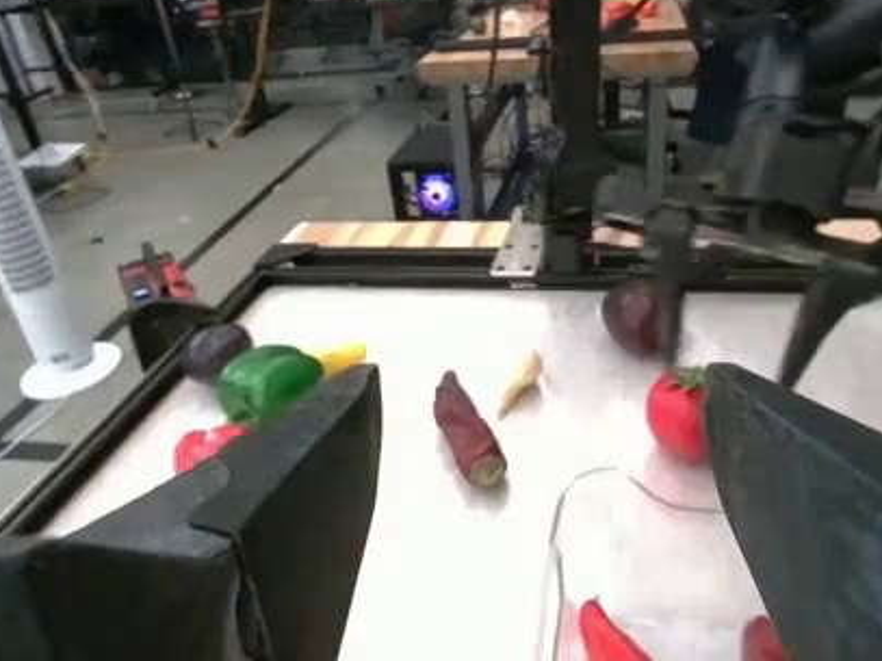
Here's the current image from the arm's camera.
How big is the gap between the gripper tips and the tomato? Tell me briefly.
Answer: Approximately 437 mm.
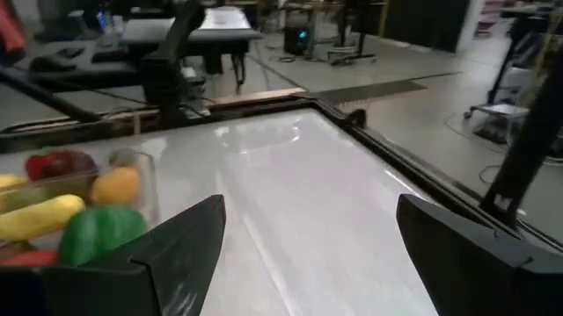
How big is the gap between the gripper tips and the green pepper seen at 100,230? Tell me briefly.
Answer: Approximately 266 mm.
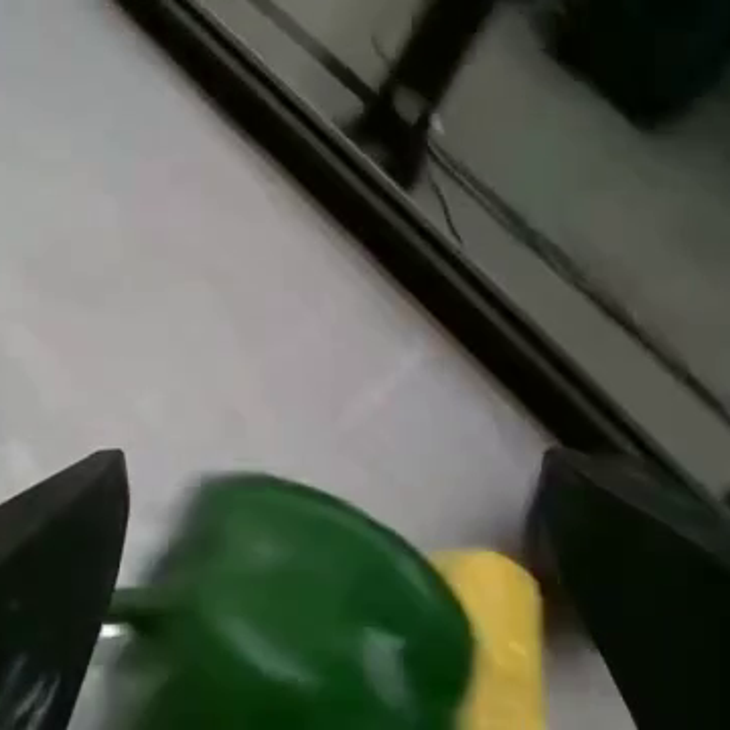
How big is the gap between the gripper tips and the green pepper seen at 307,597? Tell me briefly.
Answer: Approximately 41 mm.
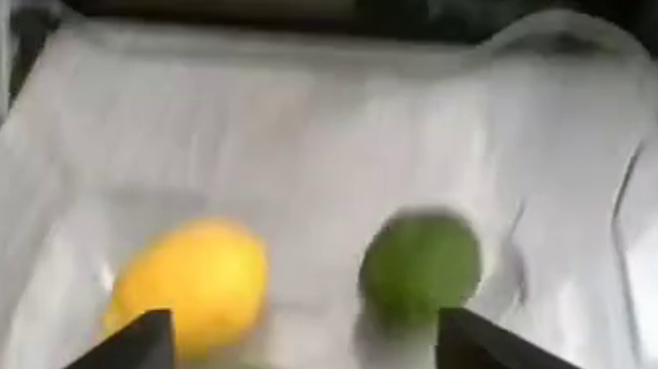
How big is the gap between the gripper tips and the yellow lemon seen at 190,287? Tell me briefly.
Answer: Approximately 135 mm.
